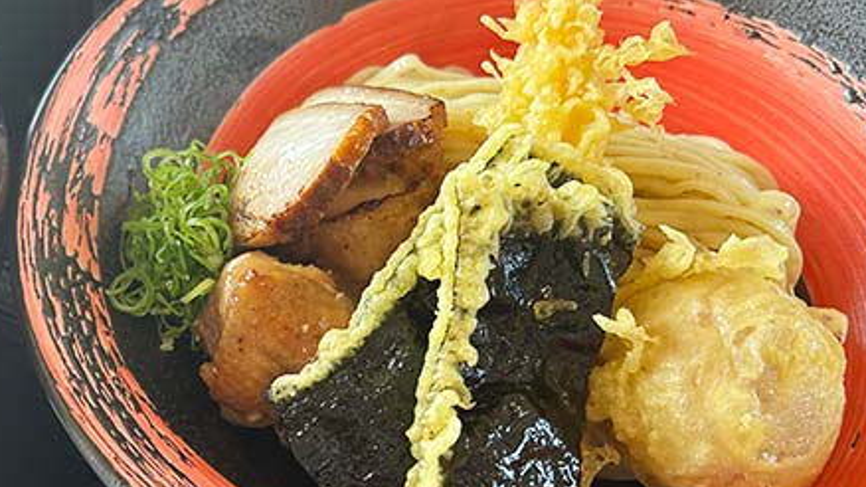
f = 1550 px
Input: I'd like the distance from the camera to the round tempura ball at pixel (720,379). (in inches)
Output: 13.2 in or so.
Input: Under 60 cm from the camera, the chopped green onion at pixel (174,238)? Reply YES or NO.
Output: YES
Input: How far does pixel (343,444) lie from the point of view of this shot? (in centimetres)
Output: The camera is 34.3 cm from pixel (343,444).
